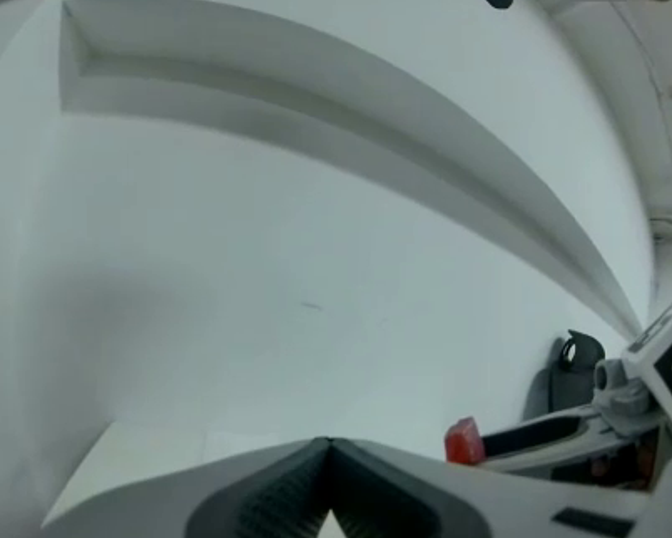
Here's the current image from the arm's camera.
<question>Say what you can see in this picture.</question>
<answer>A mostly blank white wall with a long recess fills the view, with dark gripper fingers at the bottom and a few items, including a red one and a black one, at the lower right.</answer>
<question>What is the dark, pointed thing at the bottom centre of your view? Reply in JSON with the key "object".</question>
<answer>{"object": "gripper fingers"}</answer>
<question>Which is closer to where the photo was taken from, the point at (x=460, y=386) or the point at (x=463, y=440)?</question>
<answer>the point at (x=463, y=440)</answer>
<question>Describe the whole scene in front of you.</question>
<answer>You are facing a plain white wall with a long recessed ledge that looks curved through the wide-angle lens. Your dark gripper fingers are at the bottom of the view, above a pale surface. At the lower right there is a small red object, a black object against the wall and some grey and white equipment.</answer>
